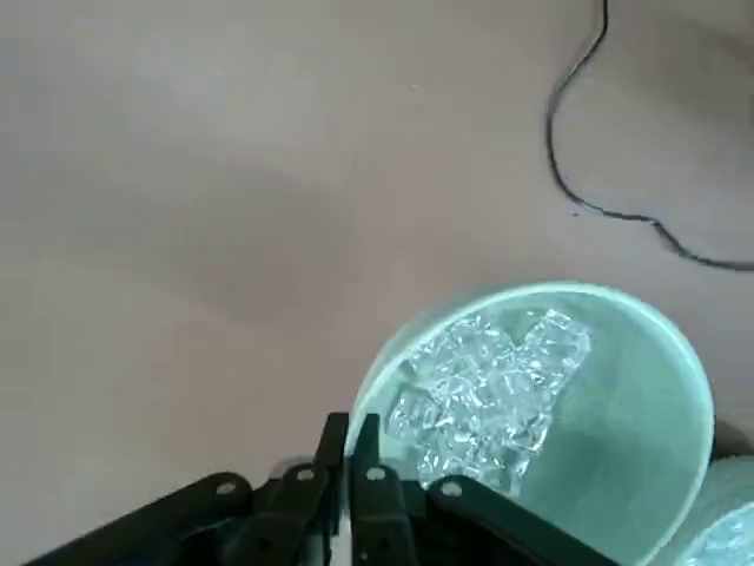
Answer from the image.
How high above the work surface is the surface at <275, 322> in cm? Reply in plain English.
Its height is 0.0 cm.

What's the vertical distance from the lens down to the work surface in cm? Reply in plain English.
It's 37.8 cm up.

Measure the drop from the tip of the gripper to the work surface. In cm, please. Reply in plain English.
The drop is 23.8 cm.

